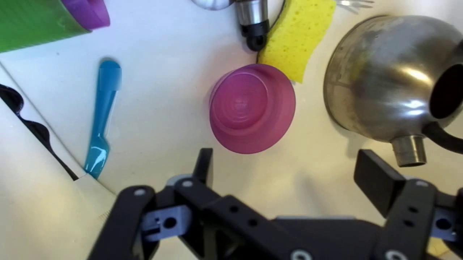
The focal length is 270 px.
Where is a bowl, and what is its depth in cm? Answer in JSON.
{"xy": [238, 104], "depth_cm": 36.5}
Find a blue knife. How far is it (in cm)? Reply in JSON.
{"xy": [103, 112], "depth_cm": 30.8}
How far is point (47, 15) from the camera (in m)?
0.206
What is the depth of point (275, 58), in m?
0.345
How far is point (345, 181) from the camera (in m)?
0.498
